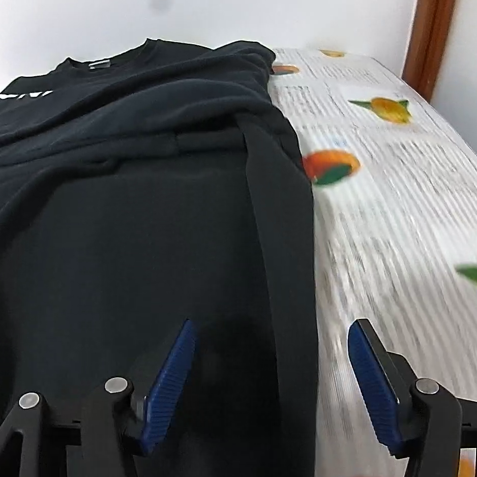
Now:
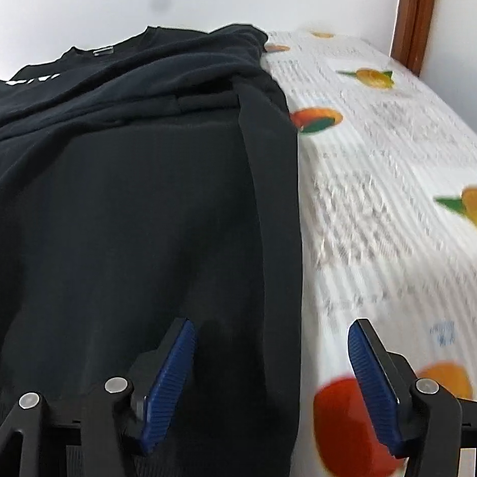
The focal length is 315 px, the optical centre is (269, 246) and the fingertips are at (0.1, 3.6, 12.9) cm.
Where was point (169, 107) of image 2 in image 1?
[167, 146]
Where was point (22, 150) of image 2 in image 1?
[6, 195]
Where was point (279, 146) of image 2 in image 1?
[291, 205]
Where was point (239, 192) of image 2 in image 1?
[245, 262]
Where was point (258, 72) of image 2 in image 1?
[267, 108]
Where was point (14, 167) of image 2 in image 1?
out of view
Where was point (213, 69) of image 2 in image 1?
[217, 104]
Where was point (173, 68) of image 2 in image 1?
[172, 99]
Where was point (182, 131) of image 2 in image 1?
[181, 184]
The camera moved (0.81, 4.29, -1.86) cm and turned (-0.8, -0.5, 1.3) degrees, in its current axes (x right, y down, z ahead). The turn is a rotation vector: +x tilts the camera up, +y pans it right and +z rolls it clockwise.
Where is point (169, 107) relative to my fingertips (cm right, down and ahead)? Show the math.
In image 1: (167, 146)
Lens distortion: too large to triangulate
Estimated depth: about 25.1 cm
Right of the camera: about -8.9 cm
Down from the camera: about -12.4 cm
From the fingertips = (right, down, depth) - fingertips = (-8.9, -12.4, 25.1) - (0.1, 3.6, 12.9) = (-9.0, -16.0, 12.2) cm
Between the fingers? no
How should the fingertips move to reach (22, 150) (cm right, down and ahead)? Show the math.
In image 1: (6, 195)
Lens distortion: too large to triangulate
Estimated depth: about 18.2 cm
Right of the camera: about -19.5 cm
Down from the camera: about -7.6 cm
From the fingertips = (right, down, depth) - fingertips = (-19.5, -7.6, 18.2) - (0.1, 3.6, 12.9) = (-19.6, -11.2, 5.3) cm
Between the fingers? no
